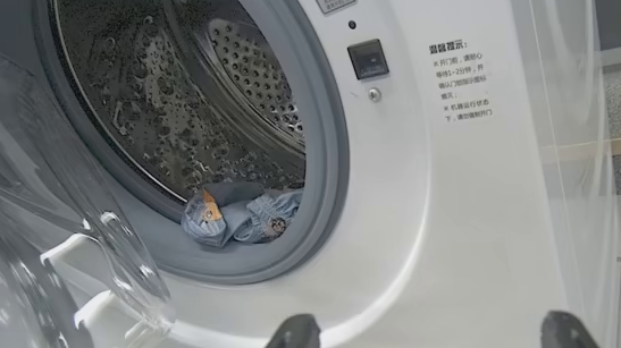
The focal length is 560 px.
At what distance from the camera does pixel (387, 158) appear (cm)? Somewhere near 43.6 centimeters.
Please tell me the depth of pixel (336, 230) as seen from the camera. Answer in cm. I'd estimate 49.7 centimeters.
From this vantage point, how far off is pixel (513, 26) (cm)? Its depth is about 33.6 centimeters.
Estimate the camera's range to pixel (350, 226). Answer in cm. 48.6 centimeters, roughly.
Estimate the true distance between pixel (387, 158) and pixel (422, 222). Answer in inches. I'd say 2.2 inches.
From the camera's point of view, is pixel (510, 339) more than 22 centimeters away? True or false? True.
